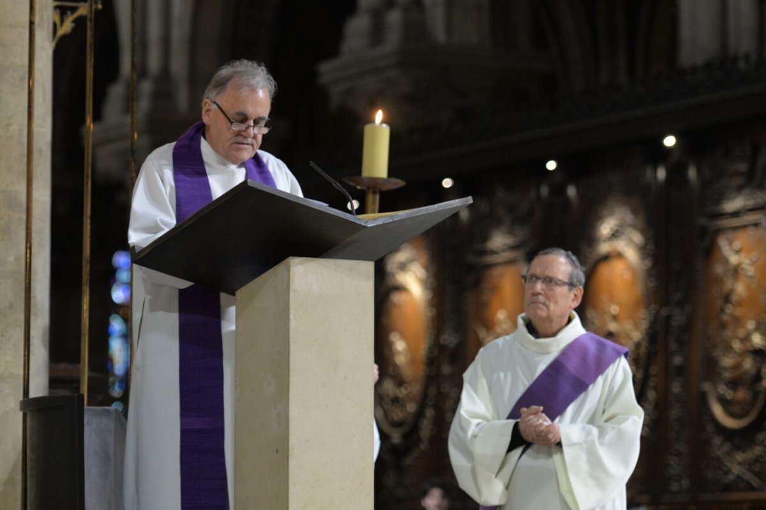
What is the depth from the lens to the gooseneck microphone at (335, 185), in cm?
666.8
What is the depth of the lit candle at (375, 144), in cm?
866.1
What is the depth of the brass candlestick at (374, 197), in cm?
857.9
